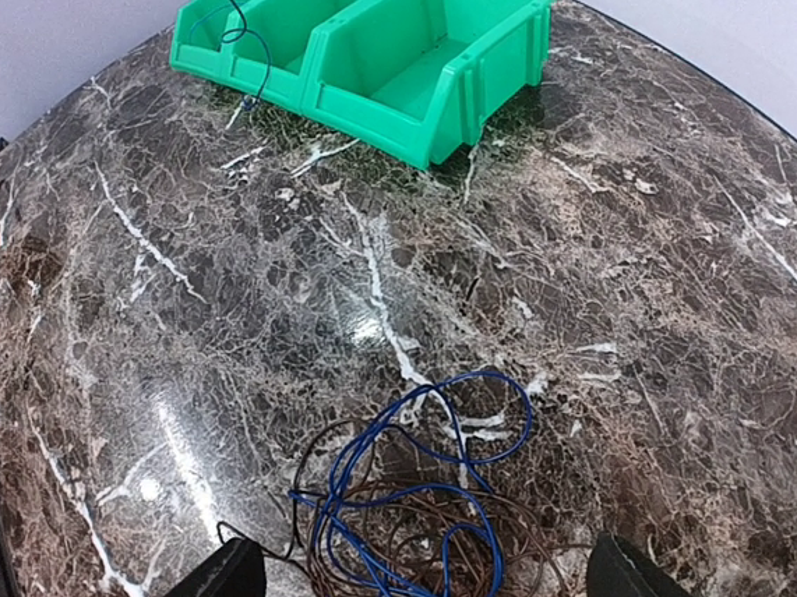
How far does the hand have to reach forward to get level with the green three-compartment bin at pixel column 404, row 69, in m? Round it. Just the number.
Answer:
0.37
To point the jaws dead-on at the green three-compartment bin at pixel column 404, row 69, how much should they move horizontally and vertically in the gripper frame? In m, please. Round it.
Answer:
0.02 left, 0.13 up
